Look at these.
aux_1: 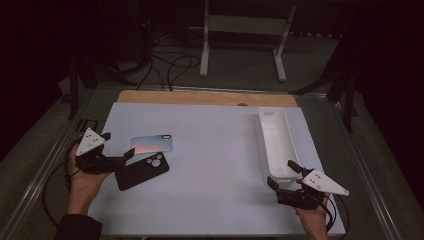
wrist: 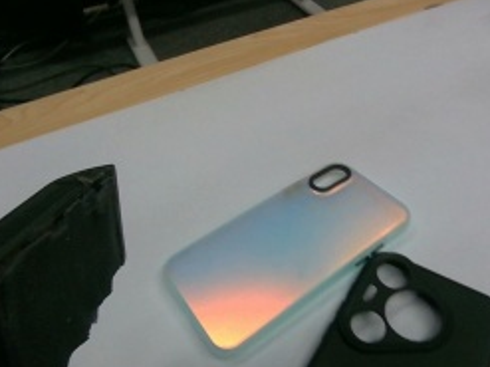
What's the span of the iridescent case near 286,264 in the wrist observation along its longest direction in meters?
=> about 0.152 m
